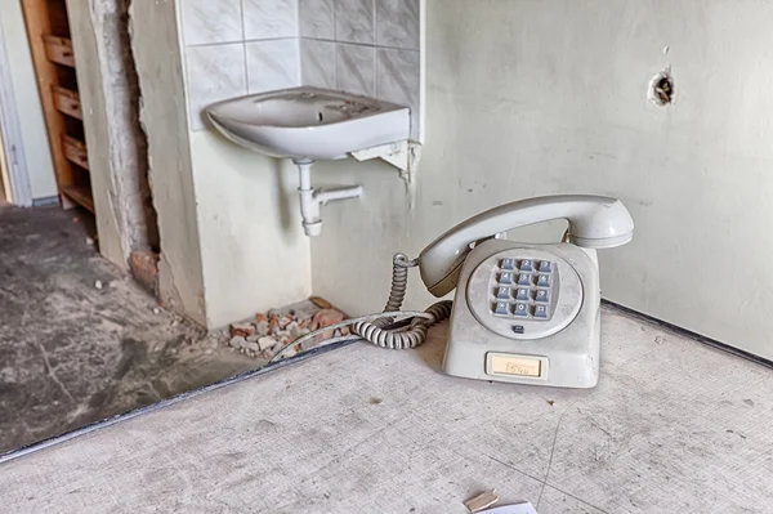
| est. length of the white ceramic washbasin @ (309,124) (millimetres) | 510 |
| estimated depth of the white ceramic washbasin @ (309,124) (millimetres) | 3067 |
